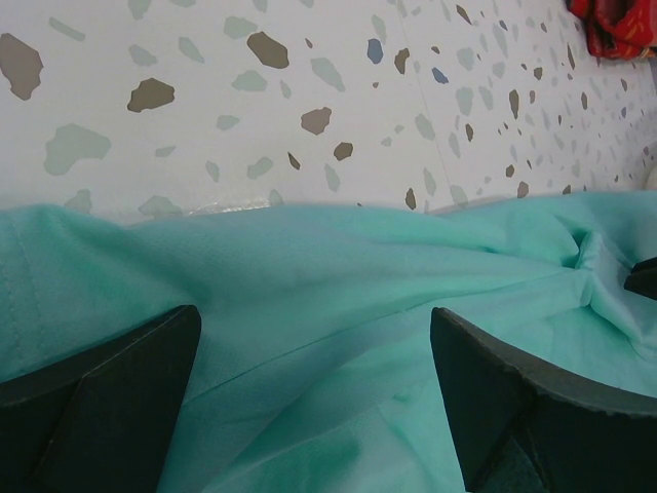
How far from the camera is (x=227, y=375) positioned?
0.150 metres

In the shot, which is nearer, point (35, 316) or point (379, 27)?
point (35, 316)

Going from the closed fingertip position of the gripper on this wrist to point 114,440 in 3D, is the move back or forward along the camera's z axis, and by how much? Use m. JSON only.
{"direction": "back", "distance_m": 0.058}

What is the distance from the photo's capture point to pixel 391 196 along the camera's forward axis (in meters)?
0.223

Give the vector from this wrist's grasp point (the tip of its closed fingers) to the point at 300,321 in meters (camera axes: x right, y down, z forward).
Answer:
(-0.007, 0.006, 0.021)

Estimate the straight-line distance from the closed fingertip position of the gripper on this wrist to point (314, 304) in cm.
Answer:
2.6

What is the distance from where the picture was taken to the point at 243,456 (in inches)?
5.89

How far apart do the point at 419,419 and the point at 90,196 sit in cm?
18.0

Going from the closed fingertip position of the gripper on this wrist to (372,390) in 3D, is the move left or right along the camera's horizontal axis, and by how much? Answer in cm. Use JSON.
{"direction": "right", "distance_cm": 2.5}

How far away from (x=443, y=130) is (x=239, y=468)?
8.66 inches

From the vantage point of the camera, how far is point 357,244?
190mm

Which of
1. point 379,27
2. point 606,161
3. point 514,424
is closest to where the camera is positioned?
point 514,424

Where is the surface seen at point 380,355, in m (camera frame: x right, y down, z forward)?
(0.022, 0.051, 0.191)

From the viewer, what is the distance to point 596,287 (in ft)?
1.024

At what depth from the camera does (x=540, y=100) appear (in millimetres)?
343

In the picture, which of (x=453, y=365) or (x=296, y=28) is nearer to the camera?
(x=453, y=365)

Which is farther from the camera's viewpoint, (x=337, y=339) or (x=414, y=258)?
(x=414, y=258)

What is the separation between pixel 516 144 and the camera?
31.1 centimetres

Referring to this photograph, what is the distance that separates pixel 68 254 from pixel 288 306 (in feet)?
0.264

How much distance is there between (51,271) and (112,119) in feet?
0.191

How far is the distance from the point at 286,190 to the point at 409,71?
0.399 feet

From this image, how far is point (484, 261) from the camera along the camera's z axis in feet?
0.792

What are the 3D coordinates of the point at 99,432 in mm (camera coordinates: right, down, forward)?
(-50, 39, 84)

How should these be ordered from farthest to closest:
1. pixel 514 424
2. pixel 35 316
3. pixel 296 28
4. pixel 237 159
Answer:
pixel 296 28
pixel 237 159
pixel 35 316
pixel 514 424

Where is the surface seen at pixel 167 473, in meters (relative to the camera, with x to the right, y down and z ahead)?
(-0.057, 0.076, 0.134)

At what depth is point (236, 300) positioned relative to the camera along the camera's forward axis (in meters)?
0.155

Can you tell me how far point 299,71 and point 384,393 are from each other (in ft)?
0.524
